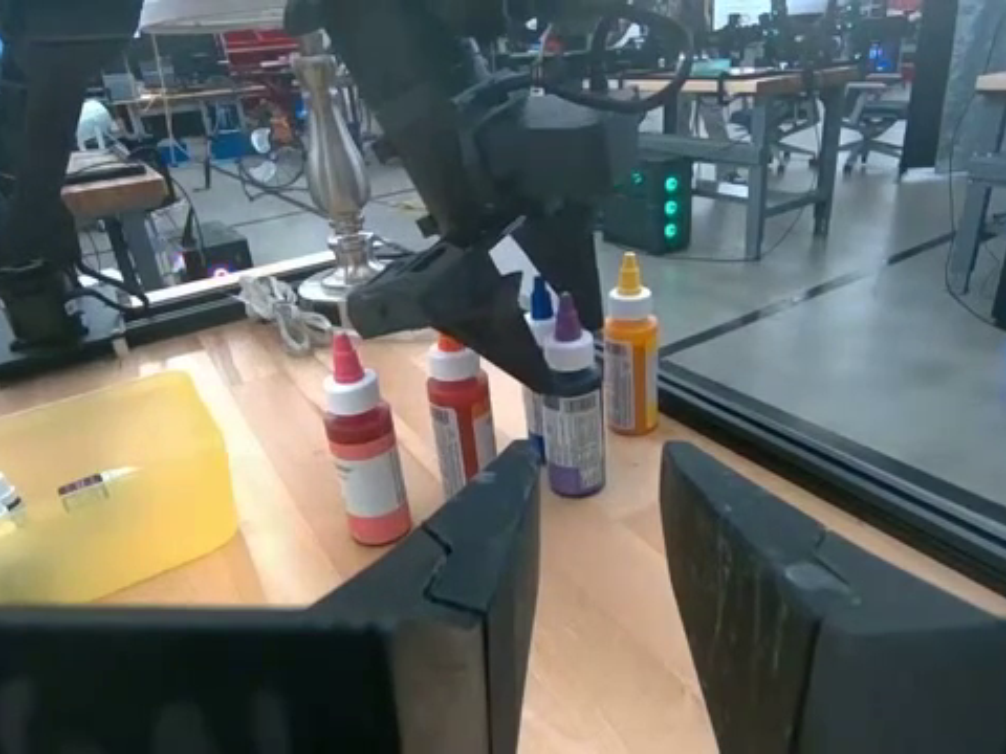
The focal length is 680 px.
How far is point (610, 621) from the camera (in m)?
0.317
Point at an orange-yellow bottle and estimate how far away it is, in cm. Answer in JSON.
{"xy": [629, 323], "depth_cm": 42.8}
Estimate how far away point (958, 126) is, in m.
4.308
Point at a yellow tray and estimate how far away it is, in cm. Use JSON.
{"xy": [49, 556], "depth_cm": 32.2}
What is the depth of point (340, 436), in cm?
34.1
